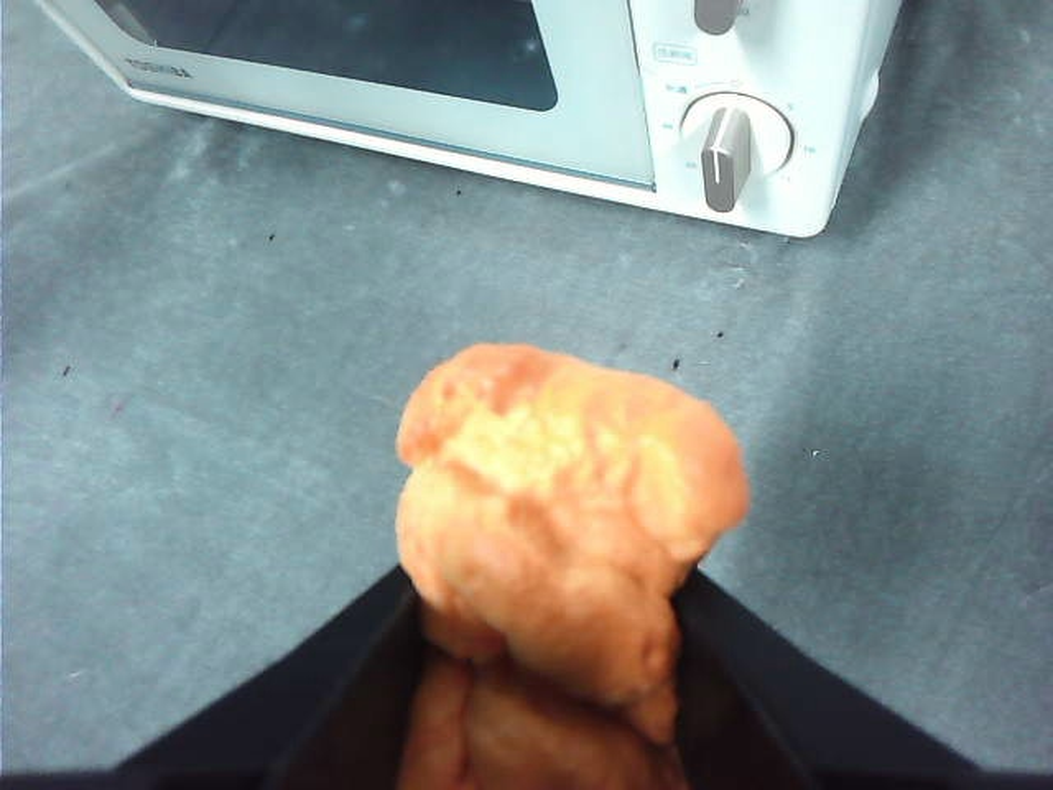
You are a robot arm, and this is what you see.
[request] Quick one: the knob or the bread, which is farther out from the camera?
A: the bread
B: the knob
[reply] B
[request] longest dimension the knob
A: 1.7 cm
B: 3.3 cm
C: 6.6 cm
D: 13.3 cm
[reply] B
[request] dist the knob at (726, 144) to the bread at (566, 511)?
A: 7.7 cm
B: 33.8 cm
C: 16.1 cm
[reply] C
